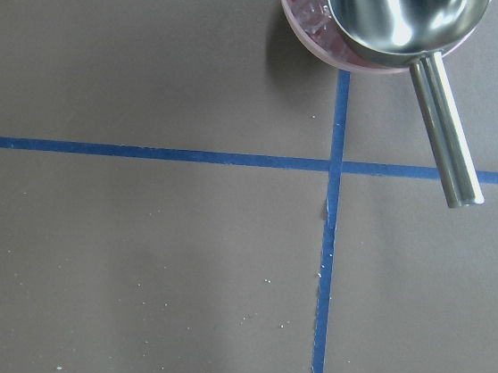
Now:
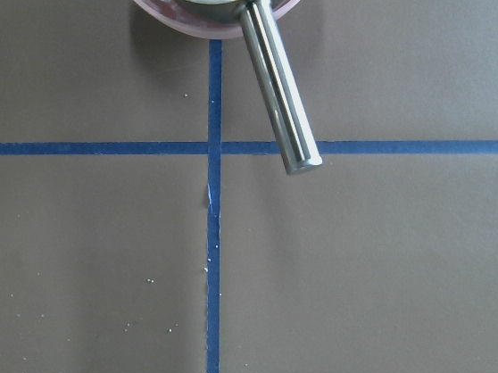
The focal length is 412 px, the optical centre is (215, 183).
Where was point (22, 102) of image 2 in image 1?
[161, 111]
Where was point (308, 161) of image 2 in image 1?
[473, 200]
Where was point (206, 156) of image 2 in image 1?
[327, 173]
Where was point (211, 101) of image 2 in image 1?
[336, 124]
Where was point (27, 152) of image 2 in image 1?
[162, 157]
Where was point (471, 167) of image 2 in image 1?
out of view
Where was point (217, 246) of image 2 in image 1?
[331, 255]
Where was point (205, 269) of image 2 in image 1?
[319, 275]
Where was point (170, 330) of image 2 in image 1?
[281, 326]
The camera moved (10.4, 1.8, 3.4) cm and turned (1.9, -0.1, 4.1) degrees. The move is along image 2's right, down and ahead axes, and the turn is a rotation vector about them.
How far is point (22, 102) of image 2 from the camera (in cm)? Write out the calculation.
Same point in image 1: (161, 111)
Lens distortion: small
Corrected for the turn = (161, 111) rotated by (-1.9, 0.1, -4.1) degrees = (158, 129)
Disparity in x = 158 − 22 = 136 px
Pixels from centre = 158 − 215 = -57 px
Depth = (focal length × move right − pixels from centre × move ahead) / disparity = (412 × 10.4 − (-57) × 3.4) / 136 = (4284.8 − (-193.8)) / 136 = 4478.6 / 136 = 32.9 cm
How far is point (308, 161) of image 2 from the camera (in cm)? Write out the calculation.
Same point in image 1: (473, 200)
Lens distortion: small
Corrected for the turn = (473, 200) rotated by (-1.9, 0.1, -4.1) degrees = (475, 195)
Disparity in x = 475 − 308 = 167 px
Pixels from centre = 475 − 215 = 260 px
Depth = (focal length × move right − pixels from centre × move ahead) / disparity = (412 × 10.4 − 260 × 3.4) / 167 = (4284.8 − 884) / 167 = 3400.8 / 167 = 20.4 cm
